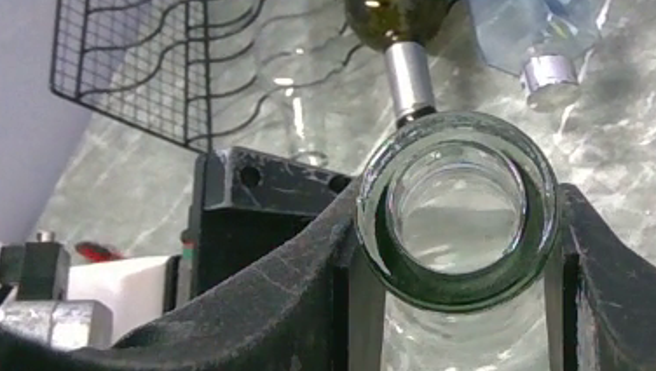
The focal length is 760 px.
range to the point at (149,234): 713 millimetres.
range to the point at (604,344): 69 millimetres.
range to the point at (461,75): 555 millimetres.
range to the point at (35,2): 787 millimetres.
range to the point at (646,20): 471 millimetres.
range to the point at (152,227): 713 millimetres.
